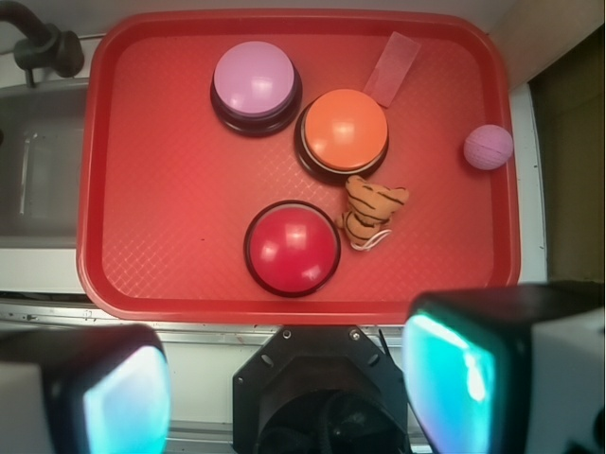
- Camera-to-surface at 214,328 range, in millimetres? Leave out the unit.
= 295
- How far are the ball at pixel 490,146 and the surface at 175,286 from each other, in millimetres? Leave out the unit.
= 318
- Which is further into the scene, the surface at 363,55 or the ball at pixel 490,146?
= surface at 363,55
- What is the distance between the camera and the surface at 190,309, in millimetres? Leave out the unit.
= 285
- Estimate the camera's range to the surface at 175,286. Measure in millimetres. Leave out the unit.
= 295
